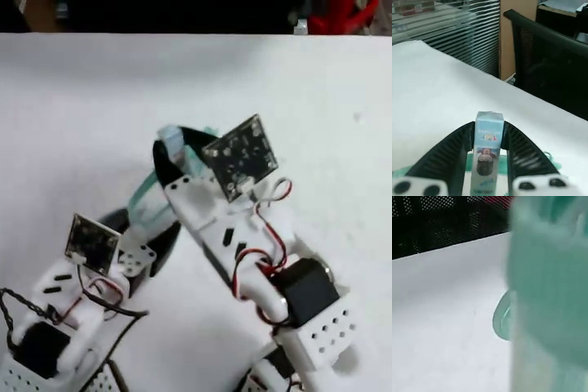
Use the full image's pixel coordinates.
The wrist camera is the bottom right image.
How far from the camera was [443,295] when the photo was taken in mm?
406

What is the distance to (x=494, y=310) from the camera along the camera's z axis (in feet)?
1.235

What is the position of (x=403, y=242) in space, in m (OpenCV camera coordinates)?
(-0.125, -0.074, 0.586)

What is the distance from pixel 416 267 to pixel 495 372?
0.641ft

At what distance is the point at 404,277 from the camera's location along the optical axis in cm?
44.0

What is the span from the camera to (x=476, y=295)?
0.401m

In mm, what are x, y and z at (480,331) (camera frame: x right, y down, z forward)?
(-9, 34, 355)

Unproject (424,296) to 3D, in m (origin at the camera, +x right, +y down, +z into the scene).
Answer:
(-0.068, 0.003, 0.407)

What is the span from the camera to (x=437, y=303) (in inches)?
15.54

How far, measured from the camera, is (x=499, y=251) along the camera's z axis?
18.47 inches

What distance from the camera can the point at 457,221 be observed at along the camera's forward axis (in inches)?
23.57

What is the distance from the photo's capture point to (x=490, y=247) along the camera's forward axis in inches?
18.83

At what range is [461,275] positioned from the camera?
43.4 centimetres
